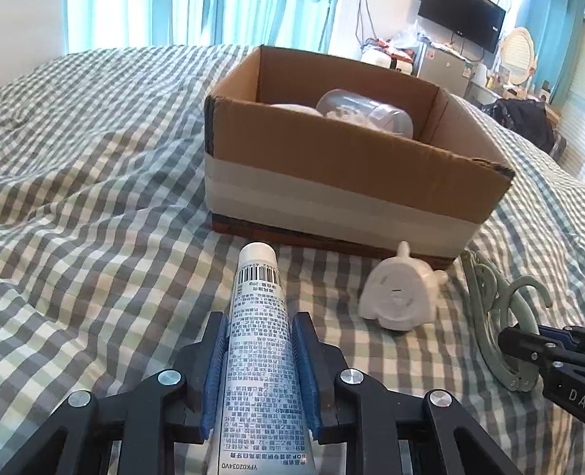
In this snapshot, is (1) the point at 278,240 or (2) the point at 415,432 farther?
(1) the point at 278,240

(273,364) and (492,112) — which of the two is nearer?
(273,364)

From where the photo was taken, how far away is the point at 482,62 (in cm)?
176.5

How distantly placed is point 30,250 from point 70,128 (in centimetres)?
22.2

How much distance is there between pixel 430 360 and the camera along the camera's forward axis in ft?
0.55

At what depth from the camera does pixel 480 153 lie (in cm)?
21.8

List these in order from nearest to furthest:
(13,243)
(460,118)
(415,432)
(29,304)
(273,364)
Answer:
(415,432) < (273,364) < (29,304) < (13,243) < (460,118)

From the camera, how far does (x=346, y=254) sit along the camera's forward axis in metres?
0.23

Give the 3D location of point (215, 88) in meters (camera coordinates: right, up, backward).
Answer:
(-0.045, 0.092, -0.163)

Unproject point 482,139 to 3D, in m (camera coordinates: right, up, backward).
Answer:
(0.170, 0.085, -0.216)

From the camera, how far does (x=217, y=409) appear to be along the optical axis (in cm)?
8.2

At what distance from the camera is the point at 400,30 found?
1.72 m

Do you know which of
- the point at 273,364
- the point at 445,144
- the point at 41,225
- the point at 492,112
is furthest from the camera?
the point at 492,112

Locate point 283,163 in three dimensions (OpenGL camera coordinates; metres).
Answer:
(-0.005, 0.045, -0.178)

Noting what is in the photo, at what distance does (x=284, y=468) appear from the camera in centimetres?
6.6

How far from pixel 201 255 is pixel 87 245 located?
0.09 metres

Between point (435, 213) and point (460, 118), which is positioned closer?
point (435, 213)

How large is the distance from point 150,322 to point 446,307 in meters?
0.21

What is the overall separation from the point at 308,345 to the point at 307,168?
0.11 meters

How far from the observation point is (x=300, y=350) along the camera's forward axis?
0.10 meters

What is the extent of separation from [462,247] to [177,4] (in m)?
1.71

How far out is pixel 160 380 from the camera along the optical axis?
71 mm

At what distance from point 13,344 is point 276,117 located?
0.19m
